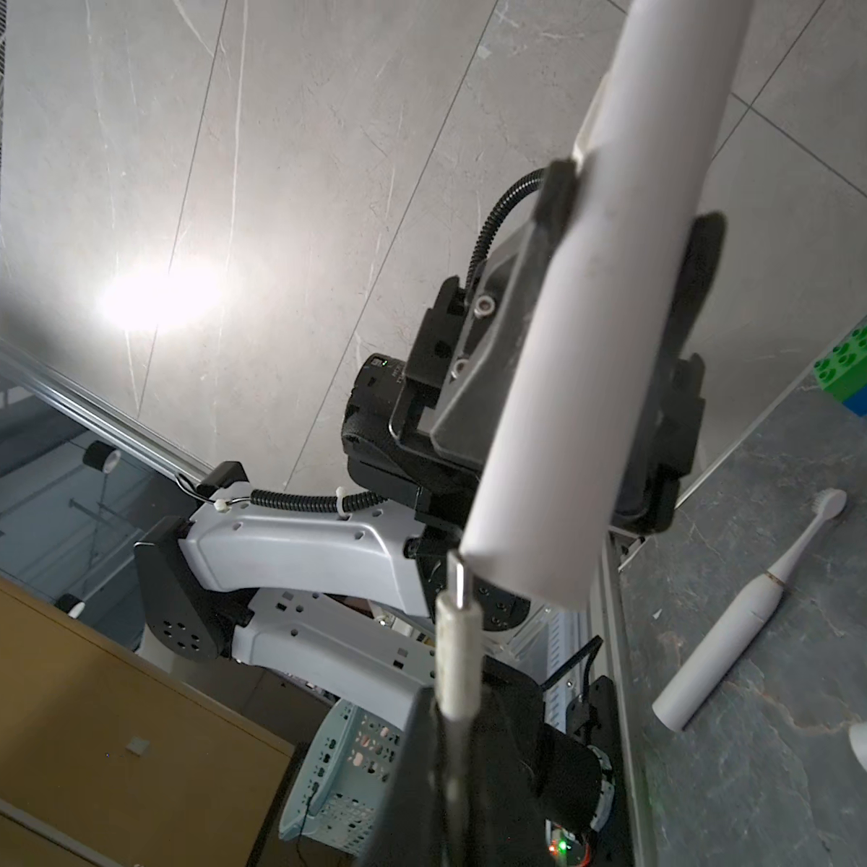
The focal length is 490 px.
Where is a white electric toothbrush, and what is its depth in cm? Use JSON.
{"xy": [748, 612], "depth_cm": 36.4}
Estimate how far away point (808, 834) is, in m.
0.270
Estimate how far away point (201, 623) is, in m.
0.362
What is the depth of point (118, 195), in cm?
59.6
